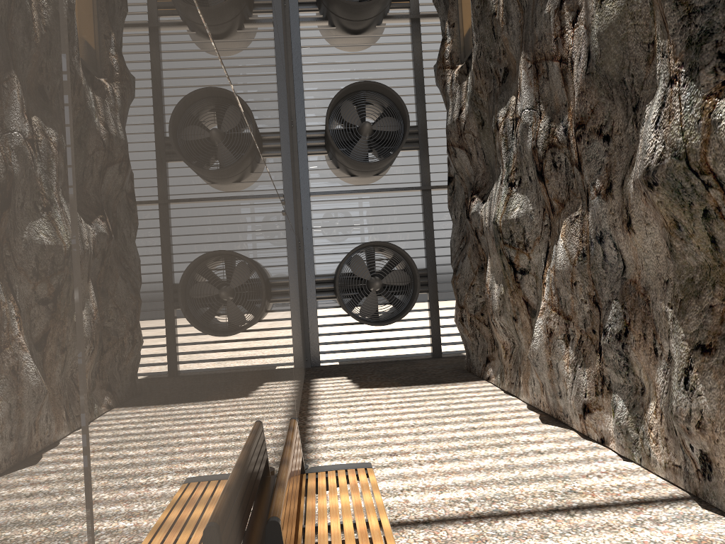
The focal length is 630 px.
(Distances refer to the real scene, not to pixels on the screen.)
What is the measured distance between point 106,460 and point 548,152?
250 inches

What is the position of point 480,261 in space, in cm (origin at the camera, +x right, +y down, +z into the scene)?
(189, -18, 1005)

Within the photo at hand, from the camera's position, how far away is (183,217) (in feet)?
5.14

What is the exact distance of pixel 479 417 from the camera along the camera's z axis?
7.30m

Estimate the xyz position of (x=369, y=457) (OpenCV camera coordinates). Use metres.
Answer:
(0.07, 1.74, 5.89)

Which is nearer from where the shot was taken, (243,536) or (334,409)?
(243,536)

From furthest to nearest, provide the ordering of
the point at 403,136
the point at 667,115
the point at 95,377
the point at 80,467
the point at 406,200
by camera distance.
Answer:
the point at 406,200
the point at 403,136
the point at 667,115
the point at 95,377
the point at 80,467

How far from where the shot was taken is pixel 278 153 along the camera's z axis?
653cm

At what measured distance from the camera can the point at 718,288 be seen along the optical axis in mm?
4121

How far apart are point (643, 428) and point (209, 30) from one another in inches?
180

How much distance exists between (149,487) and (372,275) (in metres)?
11.7

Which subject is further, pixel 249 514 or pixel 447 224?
pixel 447 224

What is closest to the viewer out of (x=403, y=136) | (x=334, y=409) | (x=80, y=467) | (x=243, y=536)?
(x=80, y=467)

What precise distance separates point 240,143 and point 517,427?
4912mm

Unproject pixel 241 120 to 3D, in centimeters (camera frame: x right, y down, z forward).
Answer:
(-59, -74, 307)

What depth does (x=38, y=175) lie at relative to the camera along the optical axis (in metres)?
0.75

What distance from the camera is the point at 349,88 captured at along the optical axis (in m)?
11.9

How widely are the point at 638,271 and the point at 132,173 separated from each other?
4802 millimetres

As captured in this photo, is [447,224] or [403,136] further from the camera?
[447,224]

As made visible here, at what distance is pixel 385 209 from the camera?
43.8 feet

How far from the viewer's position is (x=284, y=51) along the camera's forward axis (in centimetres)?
1094

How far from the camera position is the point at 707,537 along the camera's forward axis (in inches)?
146

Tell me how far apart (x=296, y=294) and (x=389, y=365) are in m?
3.97
